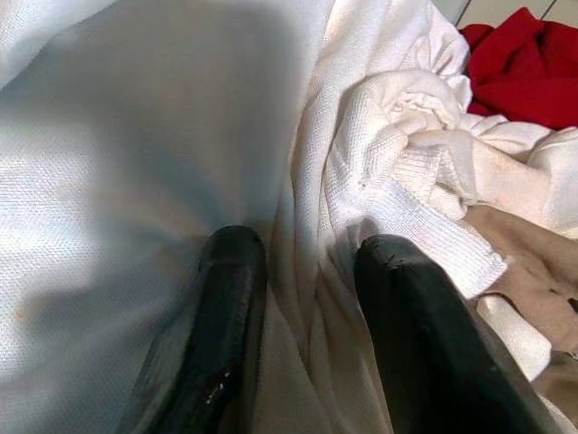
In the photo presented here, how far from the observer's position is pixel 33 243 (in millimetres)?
84

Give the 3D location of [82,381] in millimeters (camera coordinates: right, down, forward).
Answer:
(-39, 31, 77)

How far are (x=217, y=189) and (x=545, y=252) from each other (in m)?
0.108

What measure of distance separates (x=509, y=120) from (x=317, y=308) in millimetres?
126

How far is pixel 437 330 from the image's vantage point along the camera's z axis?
64 mm

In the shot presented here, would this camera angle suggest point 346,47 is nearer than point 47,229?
No

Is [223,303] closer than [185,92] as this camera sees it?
Yes

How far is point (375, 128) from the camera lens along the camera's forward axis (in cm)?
10.9

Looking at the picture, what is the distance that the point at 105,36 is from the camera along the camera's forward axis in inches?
3.95

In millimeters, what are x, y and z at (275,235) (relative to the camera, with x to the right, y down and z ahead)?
(-3, 5, 101)

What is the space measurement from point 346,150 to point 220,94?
36mm

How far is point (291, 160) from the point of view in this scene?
105 mm

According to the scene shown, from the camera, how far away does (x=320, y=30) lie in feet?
0.362

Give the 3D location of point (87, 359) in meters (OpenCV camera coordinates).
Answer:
(-0.039, 0.028, 0.079)

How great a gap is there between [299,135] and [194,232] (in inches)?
1.47

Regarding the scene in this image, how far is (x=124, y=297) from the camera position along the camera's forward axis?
0.283ft

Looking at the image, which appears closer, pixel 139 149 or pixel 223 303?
pixel 223 303

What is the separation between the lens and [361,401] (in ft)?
0.289

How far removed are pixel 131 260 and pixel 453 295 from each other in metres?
0.066

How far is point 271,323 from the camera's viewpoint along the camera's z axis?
8.9 centimetres

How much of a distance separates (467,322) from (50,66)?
10.4cm
